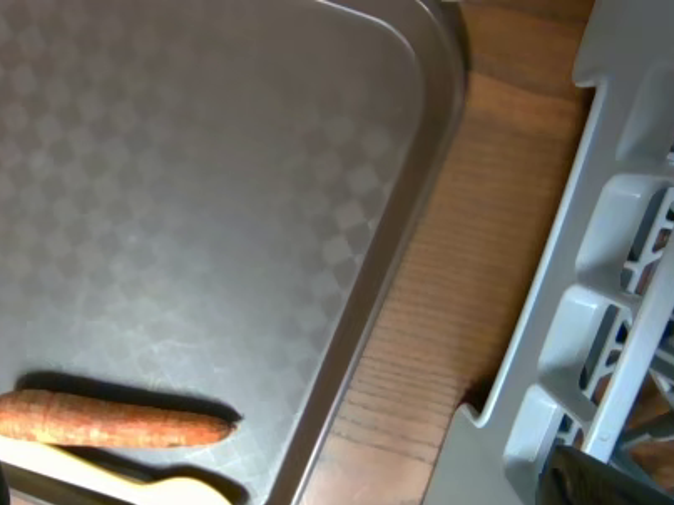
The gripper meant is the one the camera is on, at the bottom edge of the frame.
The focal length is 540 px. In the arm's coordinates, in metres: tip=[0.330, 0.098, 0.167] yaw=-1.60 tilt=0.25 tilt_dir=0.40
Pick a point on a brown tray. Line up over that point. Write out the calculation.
Brown tray: at (76, 194)
Going straight down, the gripper lands at: (303, 298)
Error right in the image ≈ -0.114 m
Error up in the image ≈ 0.050 m
Image right, in the arm's axes = (cos(yaw), sin(yaw)) = (cos(-1.60), sin(-1.60)) = (-0.029, -1.000)
Image up, in the arm's axes = (-sin(yaw), cos(yaw)) = (1.000, -0.029)
Move = error right × image right + error up × image up = -0.114 × (-0.029, -1.000) + 0.050 × (1.000, -0.029) = (0.053, 0.113) m
Goal = tip + move = (0.330, 0.098) + (0.053, 0.113) = (0.383, 0.211) m
Distance to move = √(0.053² + 0.113²) = 0.125 m
Already lined up (within 0.02 m)? 0.125 ≥ 0.02, so no
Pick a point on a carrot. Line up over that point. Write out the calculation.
Carrot: at (61, 418)
Going straight down, the gripper lands at: (303, 298)
Error right in the image ≈ -0.120 m
Error up in the image ≈ -0.061 m
Image right, in the arm's axes = (cos(yaw), sin(yaw)) = (cos(-1.60), sin(-1.60)) = (-0.029, -1.000)
Image up, in the arm's axes = (-sin(yaw), cos(yaw)) = (1.000, -0.029)
Move = error right × image right + error up × image up = -0.120 × (-0.029, -1.000) + (-0.061) × (1.000, -0.029) = (-0.058, 0.122) m
Goal = tip + move = (0.330, 0.098) + (-0.058, 0.122) = (0.272, 0.220) m
Distance to move = √((-0.058)² + 0.122²) = 0.135 m
Already lined up (within 0.02 m)? 0.135 ≥ 0.02, so no
